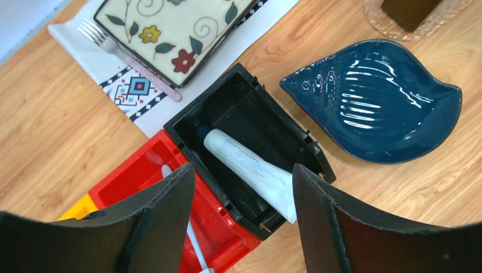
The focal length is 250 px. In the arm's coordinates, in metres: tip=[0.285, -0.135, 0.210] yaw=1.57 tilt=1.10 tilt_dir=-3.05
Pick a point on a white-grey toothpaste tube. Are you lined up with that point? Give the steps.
White-grey toothpaste tube: pixel (265, 177)
Where the gripper would land if lowered vertically: (266, 178)
Offset right in the picture ≈ -0.002 m
Offset up in the picture ≈ 0.001 m
Picture right, in the arm's axes = (cos(yaw), sin(yaw)) = (cos(1.57), sin(1.57)) = (0.001, 1.000)
Picture up, in the arm's axes = (-sin(yaw), cos(yaw)) = (-1.000, 0.001)
Move = offset right × picture right + offset up × picture up = -0.002 × (0.001, 1.000) + 0.001 × (-1.000, 0.001) = (-0.001, -0.002) m
Goal = tip + move = (0.285, -0.135) + (-0.001, -0.002) = (0.284, -0.137) m
Distance to move = √((-0.001)² + (-0.002)²) = 0.002 m
Lined up (within 0.02 m)? 0.002 < 0.02, so yes
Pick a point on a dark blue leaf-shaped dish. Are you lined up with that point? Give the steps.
Dark blue leaf-shaped dish: pixel (385, 109)
Where the gripper would land if lowered vertically: (266, 178)
Offset right in the picture ≈ 0.151 m
Offset up in the picture ≈ 0.088 m
Picture right, in the arm's axes = (cos(yaw), sin(yaw)) = (cos(1.57), sin(1.57)) = (0.001, 1.000)
Picture up, in the arm's axes = (-sin(yaw), cos(yaw)) = (-1.000, 0.001)
Move = offset right × picture right + offset up × picture up = 0.151 × (0.001, 1.000) + 0.088 × (-1.000, 0.001) = (-0.088, 0.151) m
Goal = tip + move = (0.285, -0.135) + (-0.088, 0.151) = (0.197, 0.016) m
Distance to move = √((-0.088)² + 0.151²) = 0.175 m
Lined up (within 0.02 m)? 0.175 ≥ 0.02, so no
